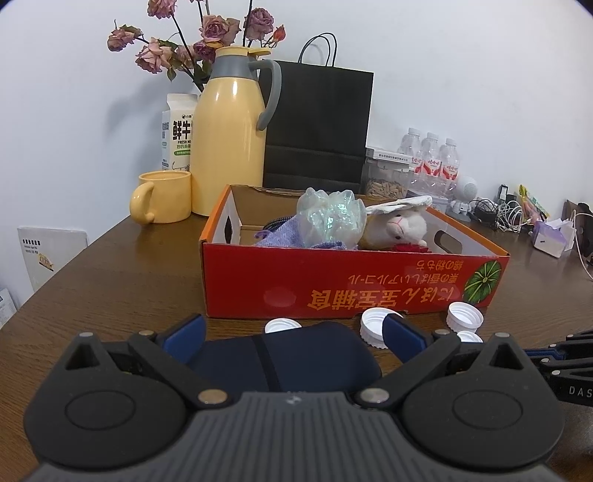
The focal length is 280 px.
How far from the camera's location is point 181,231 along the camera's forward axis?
405 mm

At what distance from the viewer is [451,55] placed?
577 mm

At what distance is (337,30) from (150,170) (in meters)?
0.634

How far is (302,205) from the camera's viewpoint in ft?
0.807

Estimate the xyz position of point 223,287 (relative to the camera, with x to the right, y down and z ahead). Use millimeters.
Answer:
(-57, 32, 214)

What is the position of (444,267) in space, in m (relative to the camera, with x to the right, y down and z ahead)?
(0.142, 0.019, 0.235)

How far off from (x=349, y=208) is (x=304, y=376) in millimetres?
144

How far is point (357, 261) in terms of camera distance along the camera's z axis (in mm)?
217

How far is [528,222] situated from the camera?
0.680 metres

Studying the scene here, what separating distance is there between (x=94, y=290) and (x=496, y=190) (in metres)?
1.068

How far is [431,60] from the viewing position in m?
0.589

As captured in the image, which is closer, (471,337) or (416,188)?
(471,337)

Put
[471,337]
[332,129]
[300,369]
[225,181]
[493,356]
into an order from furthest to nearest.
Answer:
[332,129] > [225,181] > [471,337] > [300,369] > [493,356]

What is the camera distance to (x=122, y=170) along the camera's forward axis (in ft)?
2.186

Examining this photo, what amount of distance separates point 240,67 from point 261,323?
0.415 metres

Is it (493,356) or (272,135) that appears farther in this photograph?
(272,135)

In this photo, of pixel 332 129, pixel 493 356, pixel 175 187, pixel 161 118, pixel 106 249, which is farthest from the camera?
pixel 161 118

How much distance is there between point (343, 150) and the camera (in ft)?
1.911

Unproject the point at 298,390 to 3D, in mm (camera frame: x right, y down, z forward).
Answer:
(2, 76, 133)

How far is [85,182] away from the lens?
665 mm

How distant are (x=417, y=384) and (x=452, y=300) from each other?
0.784 feet

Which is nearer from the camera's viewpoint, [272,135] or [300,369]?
[300,369]

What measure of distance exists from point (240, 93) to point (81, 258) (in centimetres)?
35.4
